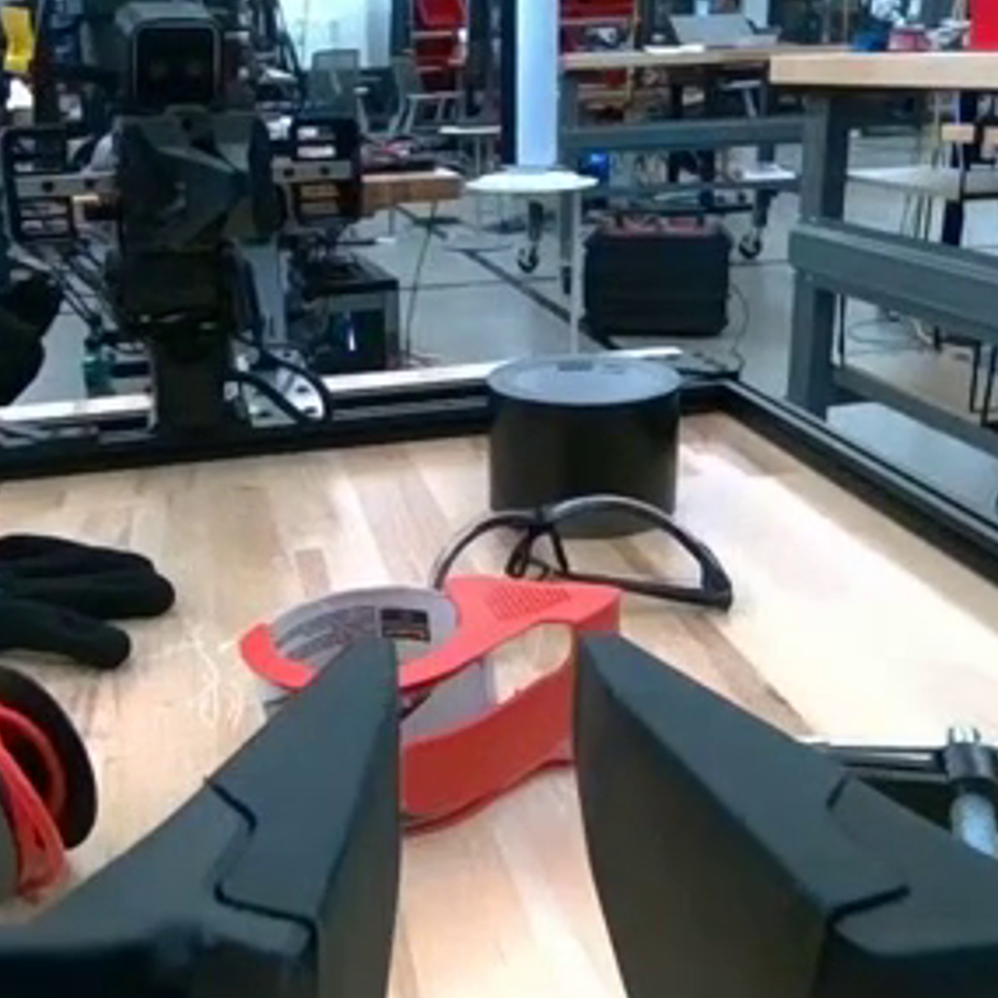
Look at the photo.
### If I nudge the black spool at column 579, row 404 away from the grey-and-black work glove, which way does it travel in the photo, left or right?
right

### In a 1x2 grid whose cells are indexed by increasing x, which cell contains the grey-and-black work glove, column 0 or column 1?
column 0

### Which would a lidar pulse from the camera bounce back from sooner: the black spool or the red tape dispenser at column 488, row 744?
the red tape dispenser

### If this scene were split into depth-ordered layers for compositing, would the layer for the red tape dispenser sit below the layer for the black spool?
no

